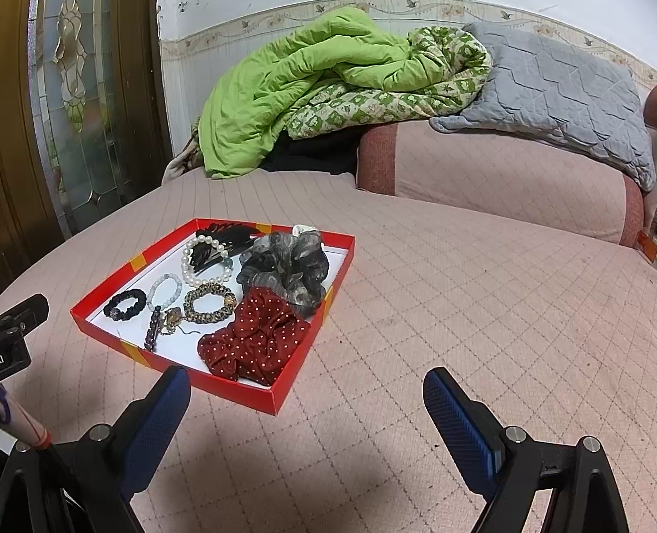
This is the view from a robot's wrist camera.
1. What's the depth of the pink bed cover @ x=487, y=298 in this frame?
Roughly 34.1 centimeters.
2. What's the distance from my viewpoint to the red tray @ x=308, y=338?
That's 24.4 centimeters.
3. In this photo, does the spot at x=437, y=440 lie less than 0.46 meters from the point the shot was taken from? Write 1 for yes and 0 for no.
1
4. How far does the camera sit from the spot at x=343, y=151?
76.1 centimeters.
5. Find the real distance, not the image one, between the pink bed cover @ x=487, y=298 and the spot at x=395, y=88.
approx 55.1 centimeters
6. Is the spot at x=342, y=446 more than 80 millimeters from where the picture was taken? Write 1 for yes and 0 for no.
1
